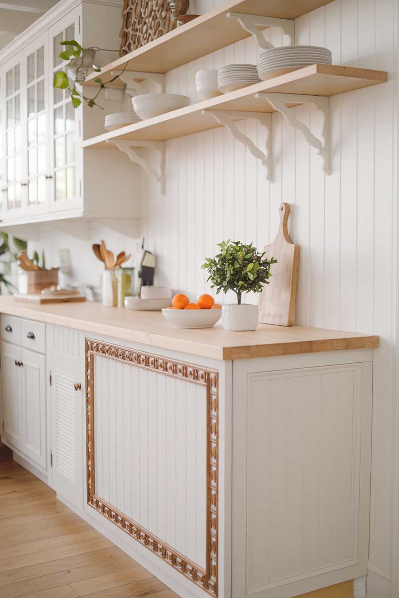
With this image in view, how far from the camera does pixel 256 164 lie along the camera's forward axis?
2.69m

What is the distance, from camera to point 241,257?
7.52 ft

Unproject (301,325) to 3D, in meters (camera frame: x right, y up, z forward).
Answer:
(0.38, -0.10, 2.46)

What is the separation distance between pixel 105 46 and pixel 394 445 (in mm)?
2473

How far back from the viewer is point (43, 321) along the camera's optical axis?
129 inches

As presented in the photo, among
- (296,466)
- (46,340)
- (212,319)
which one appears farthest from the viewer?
(46,340)

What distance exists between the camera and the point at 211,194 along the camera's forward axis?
3.00 meters

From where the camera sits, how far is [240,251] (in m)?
2.30

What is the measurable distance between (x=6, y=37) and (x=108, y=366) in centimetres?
286

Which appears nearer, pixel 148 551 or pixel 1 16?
pixel 148 551

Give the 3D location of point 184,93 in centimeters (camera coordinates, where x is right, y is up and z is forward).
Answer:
(-7, 98, 316)

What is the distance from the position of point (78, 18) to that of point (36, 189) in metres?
1.06

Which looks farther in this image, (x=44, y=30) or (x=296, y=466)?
(x=44, y=30)

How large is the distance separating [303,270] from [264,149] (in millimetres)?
535

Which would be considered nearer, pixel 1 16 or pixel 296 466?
pixel 296 466

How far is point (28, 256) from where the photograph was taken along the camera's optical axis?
5332 millimetres

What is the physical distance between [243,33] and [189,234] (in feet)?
3.11

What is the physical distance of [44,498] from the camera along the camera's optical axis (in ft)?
10.6

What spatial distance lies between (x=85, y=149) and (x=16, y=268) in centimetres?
239

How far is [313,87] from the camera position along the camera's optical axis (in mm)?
2141

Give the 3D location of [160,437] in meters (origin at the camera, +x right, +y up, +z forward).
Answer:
(-0.13, -0.48, 2.29)

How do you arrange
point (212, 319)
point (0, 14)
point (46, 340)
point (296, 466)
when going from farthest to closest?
1. point (0, 14)
2. point (46, 340)
3. point (212, 319)
4. point (296, 466)

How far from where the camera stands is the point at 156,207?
3.48 metres
